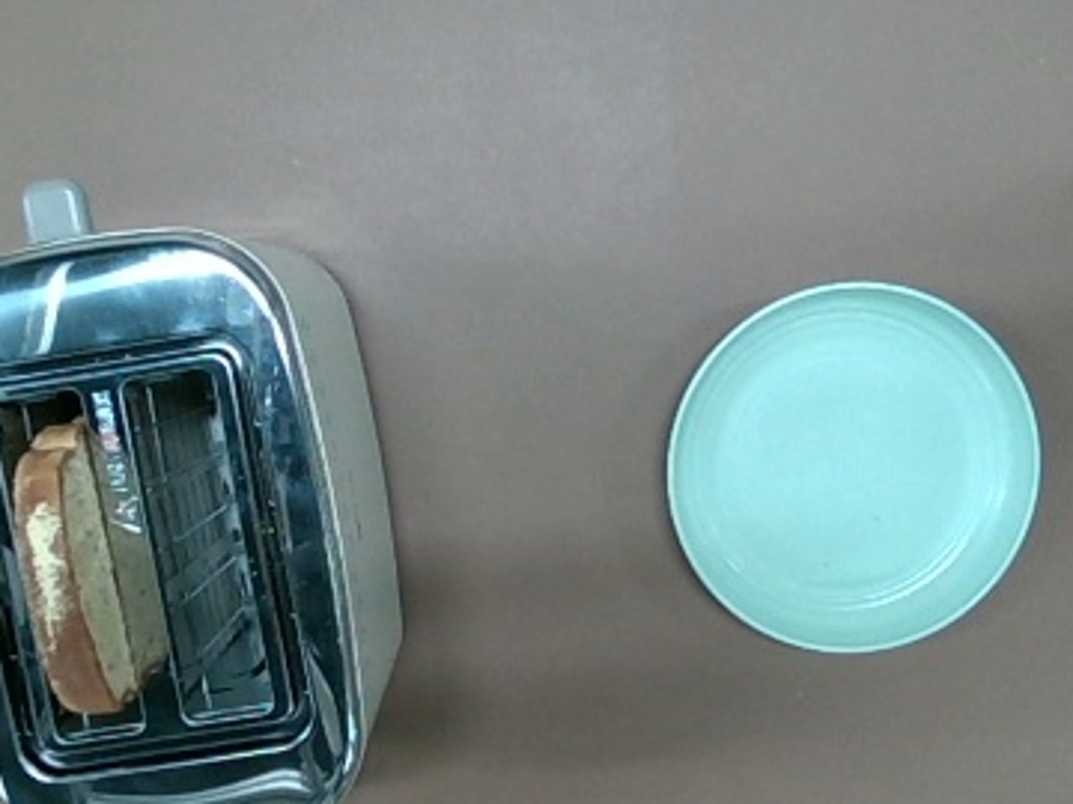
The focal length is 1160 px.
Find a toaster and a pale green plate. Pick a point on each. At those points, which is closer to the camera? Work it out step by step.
Toaster: at (198, 349), depth ≈ 43.9 cm
Pale green plate: at (853, 469), depth ≈ 62.5 cm
Depths: 43.9 < 62.5
Closer: toaster
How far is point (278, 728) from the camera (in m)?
0.458
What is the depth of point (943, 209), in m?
0.616
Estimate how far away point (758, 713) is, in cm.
64.5
